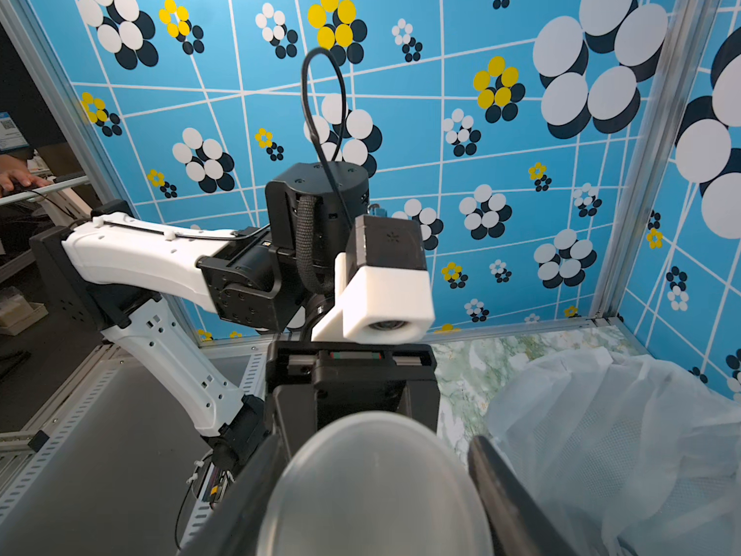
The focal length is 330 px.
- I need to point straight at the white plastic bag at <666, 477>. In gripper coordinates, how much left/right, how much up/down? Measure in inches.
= 11.9 right, 9.4 down
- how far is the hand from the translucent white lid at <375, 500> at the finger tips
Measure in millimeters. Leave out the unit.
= 15
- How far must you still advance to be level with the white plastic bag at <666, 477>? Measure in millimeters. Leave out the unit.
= 149
